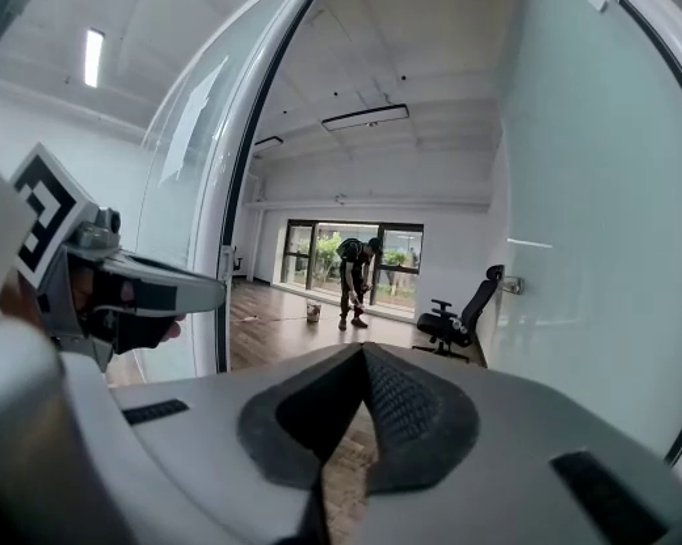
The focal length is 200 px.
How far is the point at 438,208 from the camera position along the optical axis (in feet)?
10.081

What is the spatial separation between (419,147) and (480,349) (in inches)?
141.64

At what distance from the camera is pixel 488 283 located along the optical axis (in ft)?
5.940

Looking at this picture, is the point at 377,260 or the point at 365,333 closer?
the point at 365,333

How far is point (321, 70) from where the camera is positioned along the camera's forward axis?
1911 mm

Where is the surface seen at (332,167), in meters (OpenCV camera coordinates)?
(-0.227, -2.401, 4.129)

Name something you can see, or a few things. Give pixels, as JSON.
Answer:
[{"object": "door", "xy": [596, 258]}]

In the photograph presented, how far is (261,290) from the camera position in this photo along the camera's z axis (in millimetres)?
4763

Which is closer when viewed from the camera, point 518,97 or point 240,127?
point 240,127

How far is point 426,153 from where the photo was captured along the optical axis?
303.9 cm

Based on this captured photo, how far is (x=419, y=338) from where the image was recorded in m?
2.799

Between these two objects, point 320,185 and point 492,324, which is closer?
point 492,324

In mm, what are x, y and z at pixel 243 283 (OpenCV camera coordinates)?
(-2618, 332, 5103)

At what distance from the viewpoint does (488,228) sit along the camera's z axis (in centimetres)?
251.0

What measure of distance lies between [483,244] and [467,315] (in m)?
1.585

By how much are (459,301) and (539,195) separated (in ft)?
9.409

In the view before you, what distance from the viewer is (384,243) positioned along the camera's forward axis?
13.247 ft

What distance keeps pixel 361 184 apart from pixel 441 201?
1.713 m
